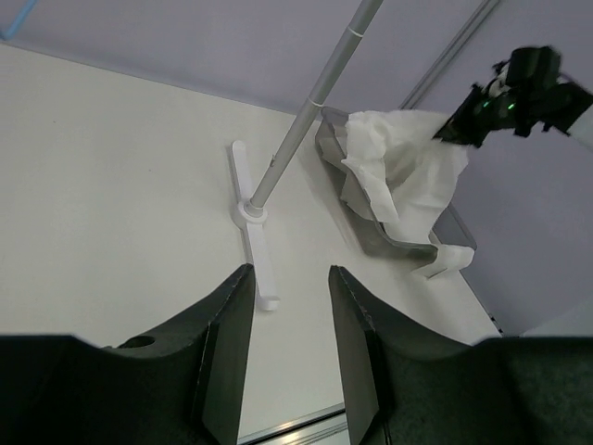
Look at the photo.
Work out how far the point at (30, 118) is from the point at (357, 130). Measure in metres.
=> 0.58 m
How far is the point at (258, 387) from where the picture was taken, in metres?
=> 0.46 m
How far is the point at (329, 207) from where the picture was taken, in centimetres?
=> 79 cm
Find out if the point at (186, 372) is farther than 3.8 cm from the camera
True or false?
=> true
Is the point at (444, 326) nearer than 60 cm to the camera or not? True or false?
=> false
